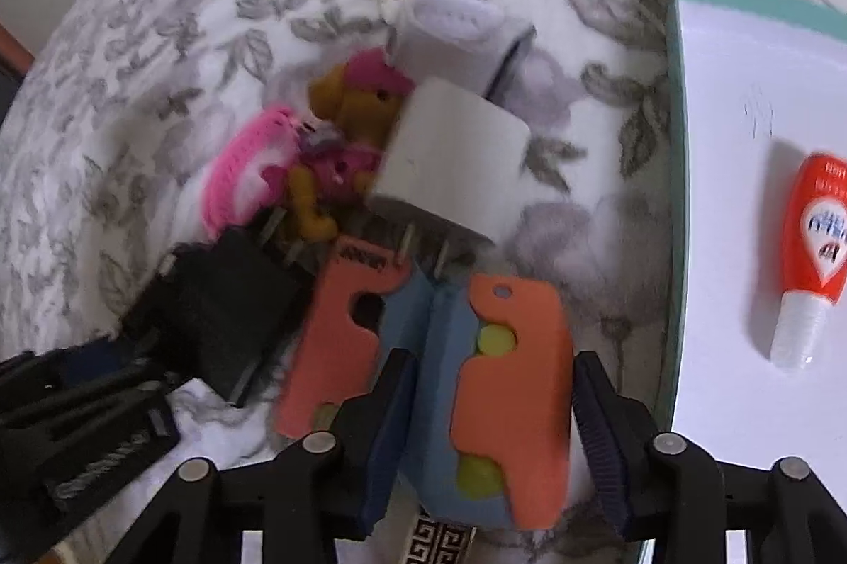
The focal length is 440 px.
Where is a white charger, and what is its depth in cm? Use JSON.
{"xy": [455, 151], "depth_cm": 12.4}
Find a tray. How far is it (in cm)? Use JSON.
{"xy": [774, 78], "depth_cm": 14.8}
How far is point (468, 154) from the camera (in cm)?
12.6
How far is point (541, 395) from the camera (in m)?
0.102
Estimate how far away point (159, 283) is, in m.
0.133
